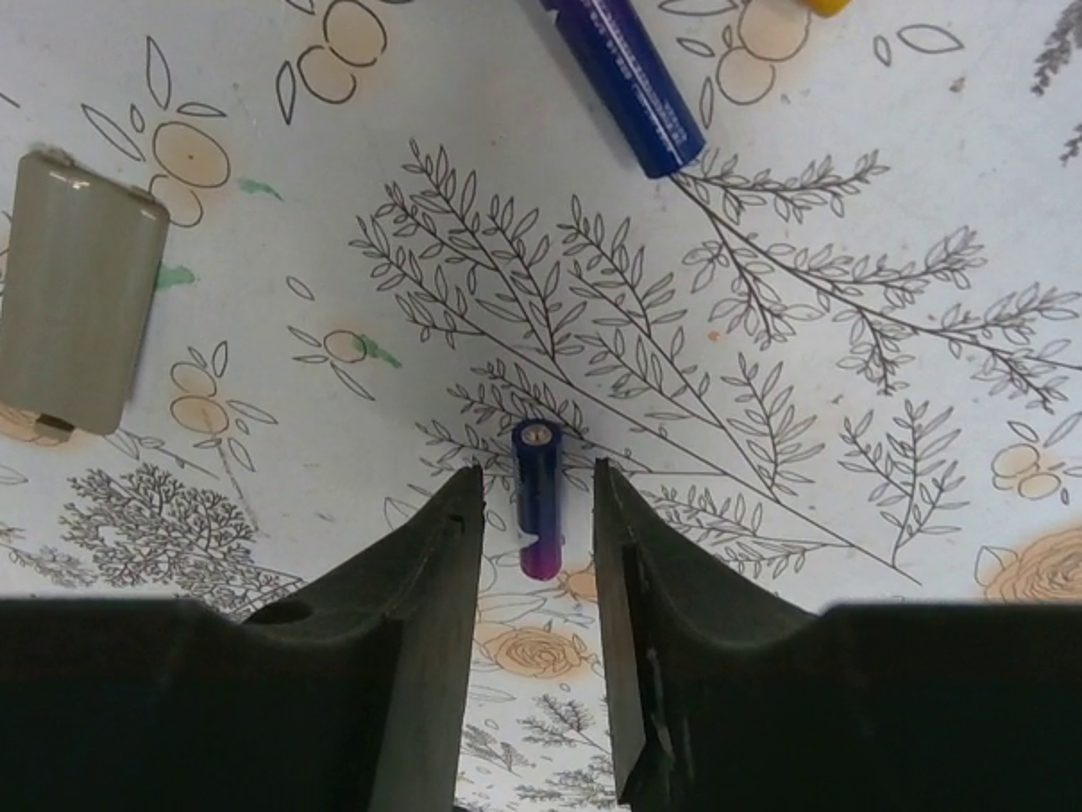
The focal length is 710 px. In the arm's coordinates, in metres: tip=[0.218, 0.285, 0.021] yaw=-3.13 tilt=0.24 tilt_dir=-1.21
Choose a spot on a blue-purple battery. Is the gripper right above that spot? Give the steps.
Blue-purple battery: pixel (539, 473)
Spot straight below the gripper: (538, 477)
Error right in the picture ~ 0.000 m
Error up in the picture ~ 0.001 m
Picture right, in the arm's axes = (cos(yaw), sin(yaw)) = (cos(-3.13), sin(-3.13)) = (-1.000, -0.012)
Picture up, in the arm's axes = (-sin(yaw), cos(yaw)) = (0.012, -1.000)
Move = error right * picture right + error up * picture up = 0.000 * (-1.000, -0.012) + 0.001 * (0.012, -1.000) = (0.000, -0.001) m
Goal = tip + move = (0.218, 0.285) + (0.000, -0.001) = (0.218, 0.284) m
Length of the move = sqrt(0.000**2 + (-0.001)**2) = 0.001 m
Lined up (within 0.02 m)? 0.001 < 0.02, so yes
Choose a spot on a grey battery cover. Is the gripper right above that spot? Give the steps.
Grey battery cover: pixel (79, 294)
Spot straight below the gripper: (538, 477)
Error right in the picture ~ -0.086 m
Error up in the picture ~ 0.042 m
Picture right, in the arm's axes = (cos(yaw), sin(yaw)) = (cos(-3.13), sin(-3.13)) = (-1.000, -0.012)
Picture up, in the arm's axes = (-sin(yaw), cos(yaw)) = (0.012, -1.000)
Move = error right * picture right + error up * picture up = -0.086 * (-1.000, -0.012) + 0.042 * (0.012, -1.000) = (0.087, -0.041) m
Goal = tip + move = (0.218, 0.285) + (0.087, -0.041) = (0.305, 0.244) m
Length of the move = sqrt(0.087**2 + (-0.041)**2) = 0.096 m
Lined up (within 0.02 m)? 0.096 >= 0.02, so no
